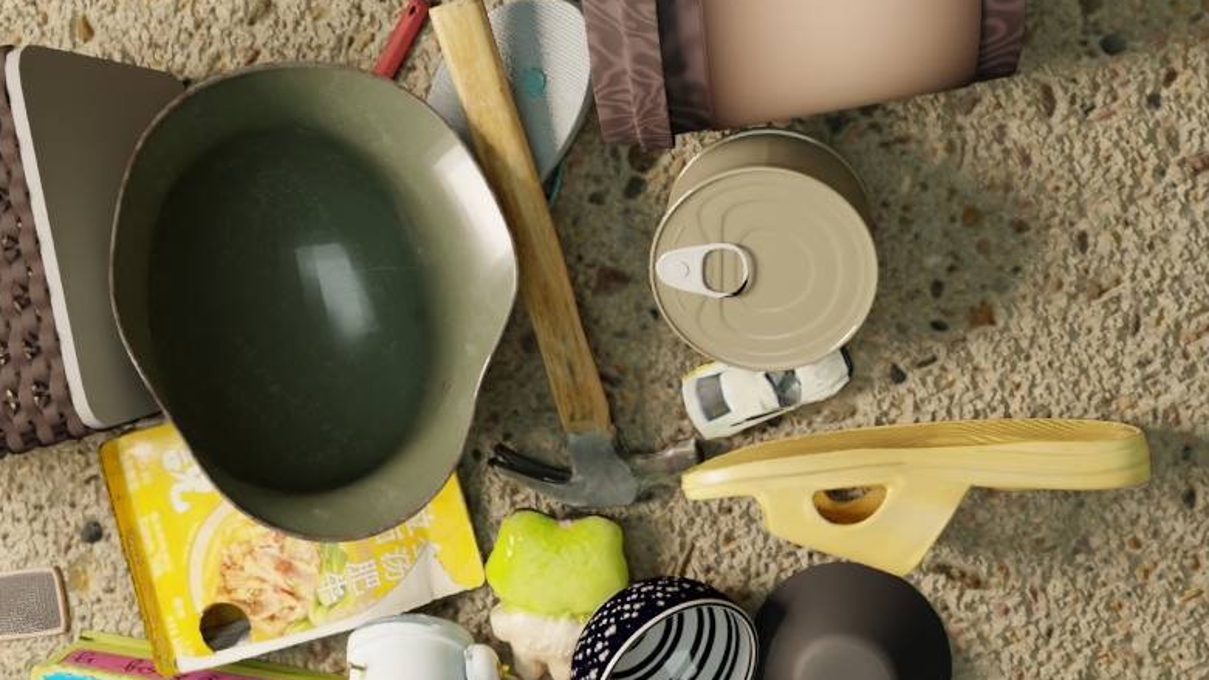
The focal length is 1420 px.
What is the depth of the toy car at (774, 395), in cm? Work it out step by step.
Endpoints: (684, 405), (850, 378)
Physical size ≈ 10.4 cm
Size in the image = sqrt((850 - 684)^2 + (405 - 378)^2) = 168 px
Distance = focal length * physical size / size in the image = 1420 * 10.4 / 168 = 87.9 cm
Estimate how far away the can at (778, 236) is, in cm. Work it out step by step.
Endpoints: (762, 129), (762, 371)
Physical size ≈ 14.1 cm
Size in the image = 371 - 129 = 242 px
Distance = focal length * physical size / size in the image = 1420 * 14.1 / 242 = 82.7 cm
